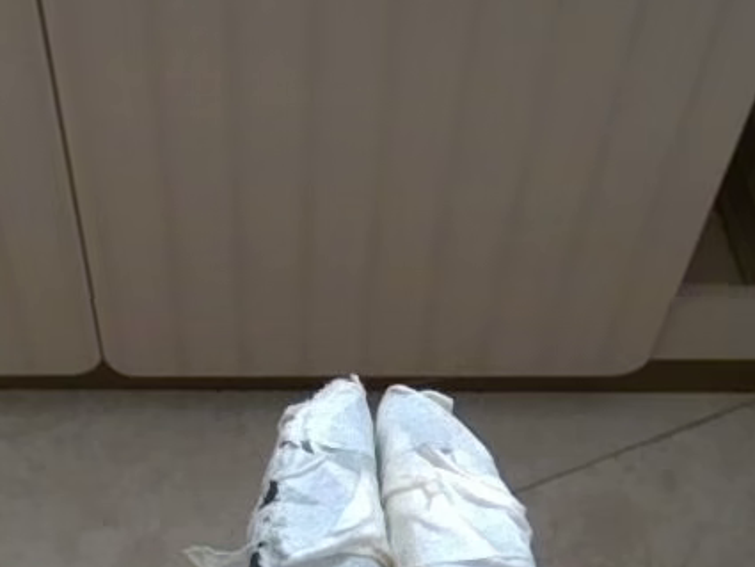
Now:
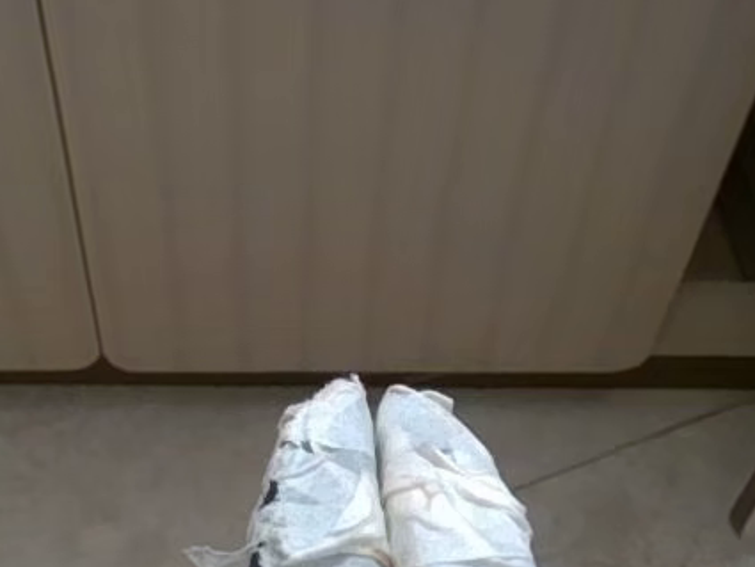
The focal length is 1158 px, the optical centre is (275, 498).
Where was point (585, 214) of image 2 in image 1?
[584, 218]
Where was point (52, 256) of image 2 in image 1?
[53, 261]
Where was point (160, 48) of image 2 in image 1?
[161, 54]
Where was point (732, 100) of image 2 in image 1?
[731, 105]
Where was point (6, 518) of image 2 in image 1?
[7, 522]
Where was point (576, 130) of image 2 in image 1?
[575, 135]
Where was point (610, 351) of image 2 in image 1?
[609, 355]
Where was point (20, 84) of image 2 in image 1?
[21, 90]
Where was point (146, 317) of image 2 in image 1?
[147, 321]
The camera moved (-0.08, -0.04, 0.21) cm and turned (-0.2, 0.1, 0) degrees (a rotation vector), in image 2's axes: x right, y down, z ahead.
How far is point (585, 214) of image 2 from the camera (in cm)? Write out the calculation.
Match in image 1: (584, 218)
Lens distortion: small
With the camera's turn undone = (584, 218) rotated by (0.2, -0.1, 0) degrees = (582, 214)
Shift in x = 582 - 585 = -3 px, too small to triangulate
Depth by eye ≈ 78.3 cm
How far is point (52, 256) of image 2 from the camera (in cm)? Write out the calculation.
Match in image 1: (53, 261)
Lens distortion: small
With the camera's turn undone = (53, 261) rotated by (0.2, -0.1, 0) degrees = (51, 257)
Shift in x = 51 - 52 = -1 px, too small to triangulate
Depth by eye ≈ 81.6 cm
